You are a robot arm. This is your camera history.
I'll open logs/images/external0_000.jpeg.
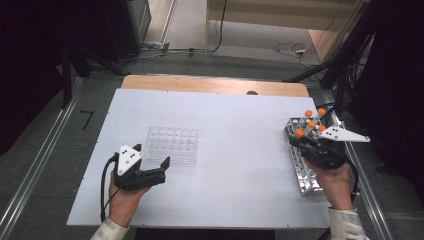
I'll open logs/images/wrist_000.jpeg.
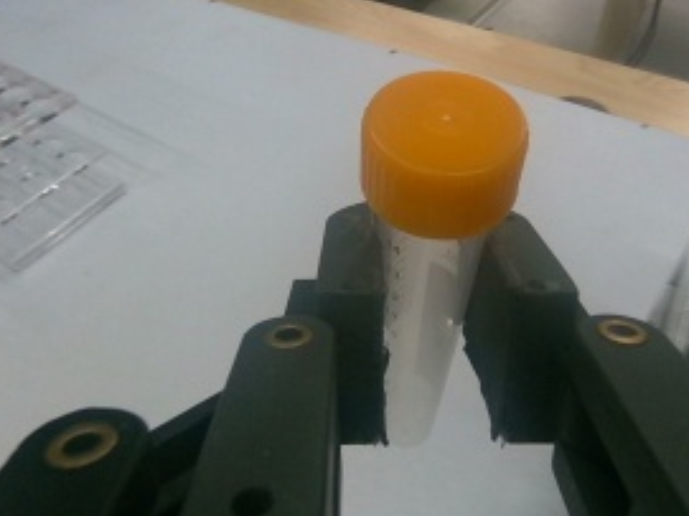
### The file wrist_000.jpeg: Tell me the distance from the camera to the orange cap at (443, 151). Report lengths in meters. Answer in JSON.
{"result_m": 0.067}

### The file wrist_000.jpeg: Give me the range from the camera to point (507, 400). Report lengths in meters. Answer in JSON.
{"result_m": 0.081}

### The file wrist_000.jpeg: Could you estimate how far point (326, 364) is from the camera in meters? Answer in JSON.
{"result_m": 0.069}

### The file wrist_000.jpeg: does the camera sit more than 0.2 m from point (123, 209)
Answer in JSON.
{"result": true}

